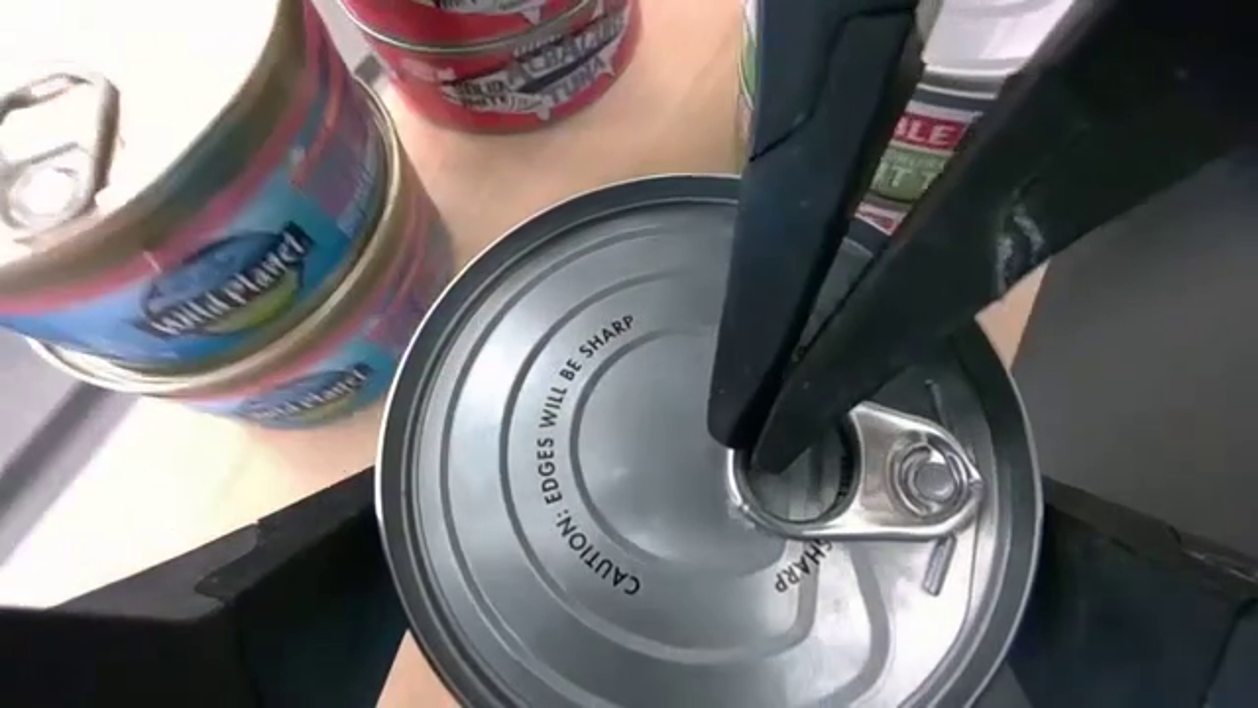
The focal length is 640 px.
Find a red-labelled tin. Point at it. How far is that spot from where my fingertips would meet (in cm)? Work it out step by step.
Where the fingertips would meet: pixel (693, 471), depth: about 11.0 cm
Red-labelled tin: pixel (500, 87), depth: about 17.0 cm
Forward = object depth - fingertip depth = 17.0 - 11.0 = 6.0 cm
Right of the fingertips: about -4.6 cm
Down from the fingertips: about -9.2 cm
Distance = sqrt(forward^2 + right^2 + down^2) = sqrt(6.0^2 + (-4.6)^2 + (-9.2)^2) = 11.9 cm
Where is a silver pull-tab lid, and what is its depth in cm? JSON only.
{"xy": [59, 111], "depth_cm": 9.3}
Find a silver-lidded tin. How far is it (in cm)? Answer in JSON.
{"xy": [600, 592], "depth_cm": 7.6}
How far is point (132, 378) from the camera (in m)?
0.12
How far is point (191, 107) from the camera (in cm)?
9.1
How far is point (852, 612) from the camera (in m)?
0.07
